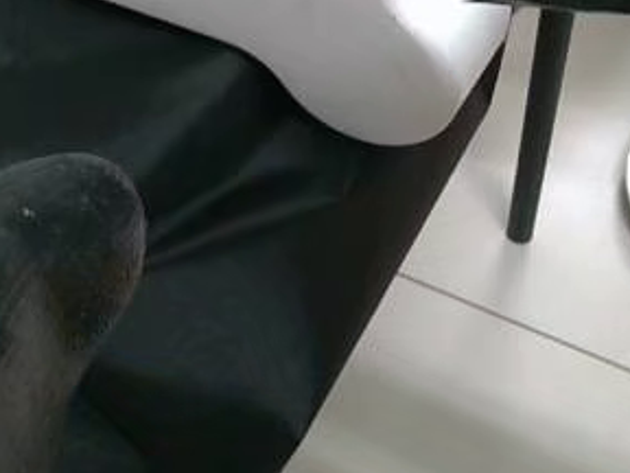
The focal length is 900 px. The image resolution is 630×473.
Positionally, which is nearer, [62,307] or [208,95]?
[62,307]

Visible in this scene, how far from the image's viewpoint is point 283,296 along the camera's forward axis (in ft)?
0.859

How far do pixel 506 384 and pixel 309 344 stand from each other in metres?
0.707

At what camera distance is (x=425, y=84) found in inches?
8.85

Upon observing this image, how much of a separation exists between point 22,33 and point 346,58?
0.096 meters

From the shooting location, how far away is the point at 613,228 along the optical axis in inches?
40.36

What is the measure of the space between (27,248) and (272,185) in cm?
18.0

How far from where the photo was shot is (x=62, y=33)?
0.249 m

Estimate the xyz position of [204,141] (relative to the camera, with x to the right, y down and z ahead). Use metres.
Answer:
(-0.030, -0.026, 0.242)

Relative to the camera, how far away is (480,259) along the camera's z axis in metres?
1.025

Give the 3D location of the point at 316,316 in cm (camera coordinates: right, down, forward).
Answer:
(0.0, 2.3, 27.2)

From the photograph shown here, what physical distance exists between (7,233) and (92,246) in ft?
0.043

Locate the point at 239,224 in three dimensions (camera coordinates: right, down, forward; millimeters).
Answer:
(-21, -4, 247)

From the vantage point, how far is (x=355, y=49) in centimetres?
22.0

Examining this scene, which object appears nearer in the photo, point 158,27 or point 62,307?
point 62,307

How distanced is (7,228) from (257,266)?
0.178 metres

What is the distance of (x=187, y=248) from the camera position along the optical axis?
23.5cm

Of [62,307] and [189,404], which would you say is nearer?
[62,307]

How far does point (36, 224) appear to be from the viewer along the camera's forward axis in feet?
0.259

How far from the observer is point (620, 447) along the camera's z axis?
0.894m

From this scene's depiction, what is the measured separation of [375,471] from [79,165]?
853 millimetres
